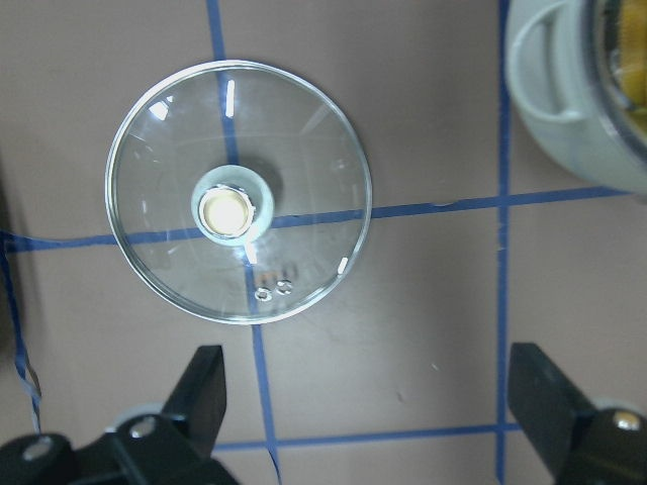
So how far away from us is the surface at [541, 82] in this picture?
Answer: 317 mm
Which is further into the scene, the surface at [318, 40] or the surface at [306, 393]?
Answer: the surface at [306, 393]
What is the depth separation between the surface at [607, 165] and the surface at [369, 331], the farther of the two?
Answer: 143 mm
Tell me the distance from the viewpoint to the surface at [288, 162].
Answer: 425 mm
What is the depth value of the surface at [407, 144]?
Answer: 420 mm
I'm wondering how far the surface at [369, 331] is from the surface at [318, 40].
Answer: 270 mm
